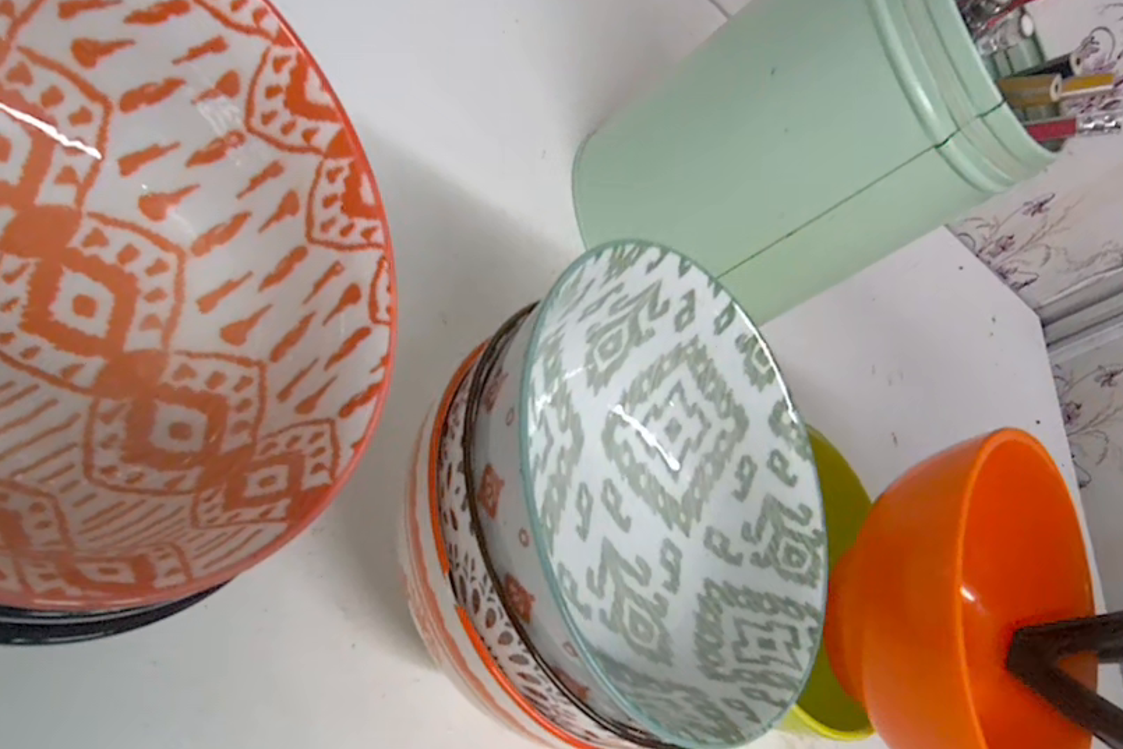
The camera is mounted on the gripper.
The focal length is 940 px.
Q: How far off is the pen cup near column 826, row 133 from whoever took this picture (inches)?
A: About 12.3 inches from the camera.
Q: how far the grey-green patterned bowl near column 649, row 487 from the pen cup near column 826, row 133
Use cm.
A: 13.5 centimetres or so.
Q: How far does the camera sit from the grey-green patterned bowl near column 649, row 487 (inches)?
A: That's 10.6 inches.
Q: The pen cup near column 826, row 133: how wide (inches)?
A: Probably around 3.7 inches.
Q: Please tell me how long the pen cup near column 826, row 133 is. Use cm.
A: I'd guess 15.4 centimetres.
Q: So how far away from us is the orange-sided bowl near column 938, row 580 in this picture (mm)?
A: It's roughly 269 millimetres from the lens.
